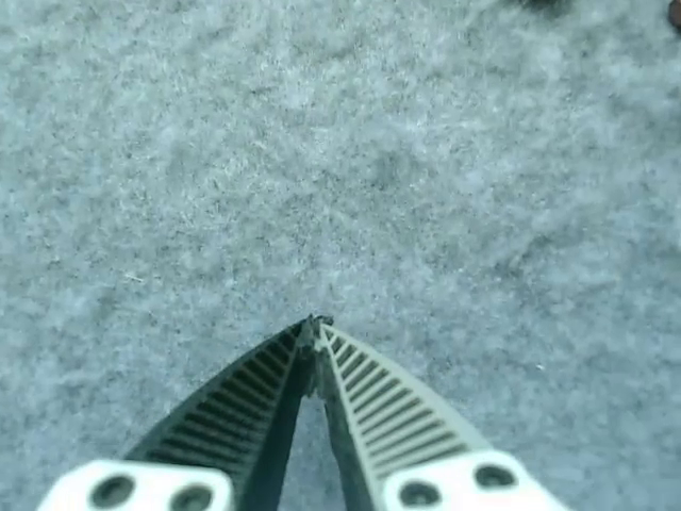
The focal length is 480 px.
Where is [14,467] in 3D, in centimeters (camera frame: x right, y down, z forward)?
(-10.0, 6.6, 14.6)

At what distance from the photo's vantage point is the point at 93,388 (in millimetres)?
146

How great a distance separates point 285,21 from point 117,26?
0.186 ft

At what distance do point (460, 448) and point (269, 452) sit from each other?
0.114 feet

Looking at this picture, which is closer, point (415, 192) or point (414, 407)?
point (414, 407)

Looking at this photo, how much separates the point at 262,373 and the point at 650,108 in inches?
4.93

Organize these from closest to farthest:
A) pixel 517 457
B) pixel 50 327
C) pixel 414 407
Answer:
1. pixel 414 407
2. pixel 517 457
3. pixel 50 327

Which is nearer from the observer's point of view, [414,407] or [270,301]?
[414,407]

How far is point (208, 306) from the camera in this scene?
0.471 ft

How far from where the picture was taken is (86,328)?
14.8cm

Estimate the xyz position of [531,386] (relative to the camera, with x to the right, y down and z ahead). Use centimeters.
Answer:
(5.1, 3.6, 12.9)

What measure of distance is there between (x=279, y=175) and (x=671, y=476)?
13.3 cm

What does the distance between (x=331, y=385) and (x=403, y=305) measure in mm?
36

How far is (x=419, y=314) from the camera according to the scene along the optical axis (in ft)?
0.443

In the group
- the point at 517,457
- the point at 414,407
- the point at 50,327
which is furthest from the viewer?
the point at 50,327

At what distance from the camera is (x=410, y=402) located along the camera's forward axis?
0.311 feet

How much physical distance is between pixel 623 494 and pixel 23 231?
7.50 inches

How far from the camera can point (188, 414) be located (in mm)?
92

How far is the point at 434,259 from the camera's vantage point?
136 mm

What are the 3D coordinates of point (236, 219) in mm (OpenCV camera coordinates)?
(-31, -10, 145)

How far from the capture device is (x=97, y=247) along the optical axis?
0.150m

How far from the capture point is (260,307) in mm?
141
